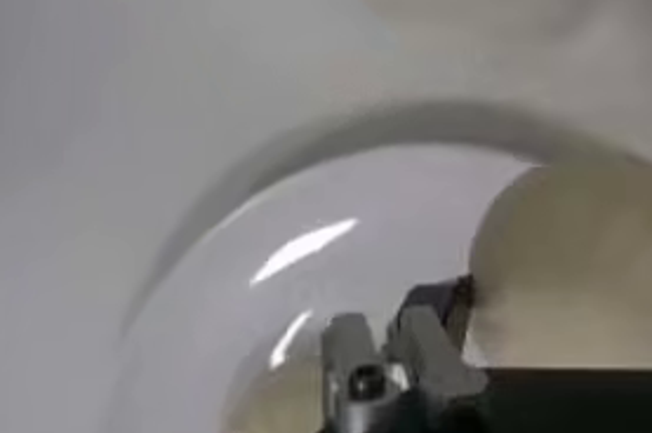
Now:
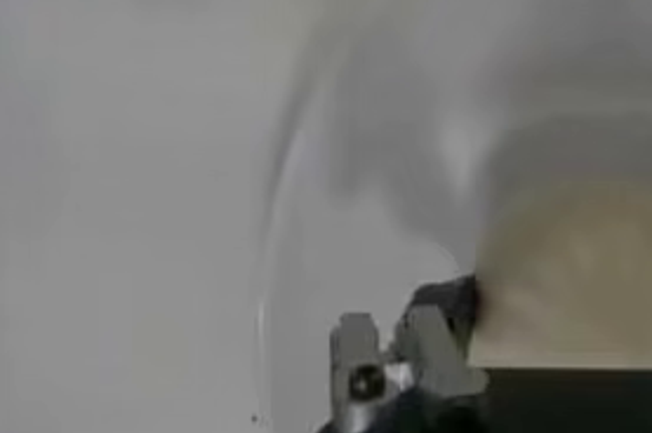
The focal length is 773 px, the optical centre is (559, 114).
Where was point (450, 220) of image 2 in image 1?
[227, 379]
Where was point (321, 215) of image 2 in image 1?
[142, 372]
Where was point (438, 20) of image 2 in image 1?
[229, 256]
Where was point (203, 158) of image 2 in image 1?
[76, 324]
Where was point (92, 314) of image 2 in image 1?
out of view
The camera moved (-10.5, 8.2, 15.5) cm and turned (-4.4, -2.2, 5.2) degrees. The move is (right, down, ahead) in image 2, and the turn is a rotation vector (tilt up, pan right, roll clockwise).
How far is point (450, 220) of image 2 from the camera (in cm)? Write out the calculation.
In image 1: (227, 379)
Lens distortion: small
Corrected for the turn = (227, 379) rotated by (4.4, 2.2, -5.2) degrees = (291, 337)
Shift in x = 291 − 450 = -159 px
Pixels from centre = 291 − 559 = -268 px
Depth = (focal length × move right − pixels from centre × move ahead) ÷ shift = (773 × (-10.5) − (-268) × 15.5) ÷ (-159) = (-8116.5 − (-4154)) ÷ (-159) = -3962.5 ÷ (-159) = 24.9 cm
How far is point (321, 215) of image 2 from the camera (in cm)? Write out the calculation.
In image 1: (142, 372)
Lens distortion: small
Corrected for the turn = (142, 372) rotated by (4.4, 2.2, -5.2) degrees = (210, 337)
Shift in y = 337 − 215 = 122 px
Pixels from centre = 337 − 114 = 223 px
Depth = (focal length × move down − pixels from centre × move ahead) ÷ shift = (773 × 8.2 − 223 × 15.5) ÷ 122 = (6338.6 − 3456.5) ÷ 122 = 2882.1 ÷ 122 = 23.6 cm
